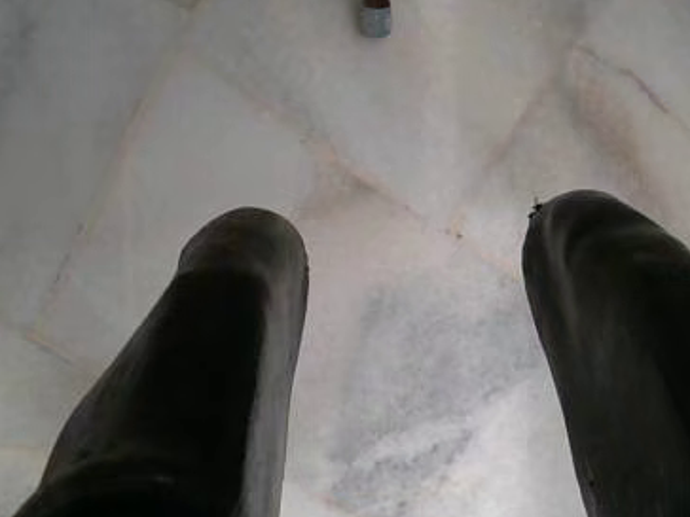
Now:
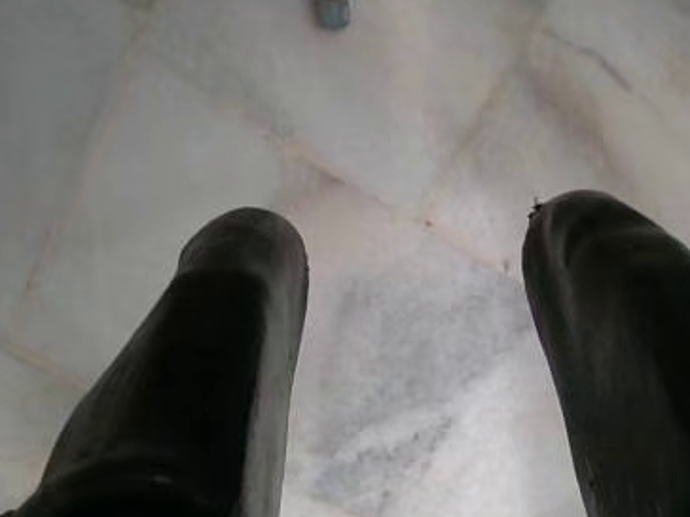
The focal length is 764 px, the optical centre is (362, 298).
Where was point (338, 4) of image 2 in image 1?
[380, 13]
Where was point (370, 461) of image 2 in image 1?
[388, 470]
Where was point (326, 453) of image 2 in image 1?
[344, 460]
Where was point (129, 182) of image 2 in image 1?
[164, 179]
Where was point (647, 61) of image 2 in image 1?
[685, 85]
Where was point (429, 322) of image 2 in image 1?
[454, 335]
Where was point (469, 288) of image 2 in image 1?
[495, 303]
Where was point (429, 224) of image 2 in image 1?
[459, 236]
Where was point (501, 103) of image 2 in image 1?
[537, 119]
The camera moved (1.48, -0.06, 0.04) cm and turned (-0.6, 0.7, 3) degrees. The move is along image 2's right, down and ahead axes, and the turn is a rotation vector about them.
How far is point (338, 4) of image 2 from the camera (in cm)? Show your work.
Match in image 1: (380, 13)
Lens distortion: small
Corrected for the turn = (380, 13) rotated by (0.6, -0.7, -3) degrees = (356, 4)
Disparity in x = 356 - 338 = 18 px
Pixels from centre = 356 - 362 = -6 px
Depth = (focal length * move right - pixels from centre * move ahead) / disparity = (764 * 1.48 - (-6) * 0.04) / 18 = (1130.72 - (-0.24)) / 18 = 1130.96 / 18 = 62.8 cm
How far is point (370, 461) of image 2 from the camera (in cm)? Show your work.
Match in image 1: (388, 470)
Lens distortion: small
Corrected for the turn = (388, 470) rotated by (0.6, -0.7, -3) degrees = (387, 460)
Disparity in x = 387 - 370 = 17 px
Pixels from centre = 387 - 362 = 25 px
Depth = (focal length * move right - pixels from centre * move ahead) / disparity = (764 * 1.48 - 25 * 0.04) / 17 = (1130.72 - 1) / 17 = 1129.72 / 17 = 66.5 cm
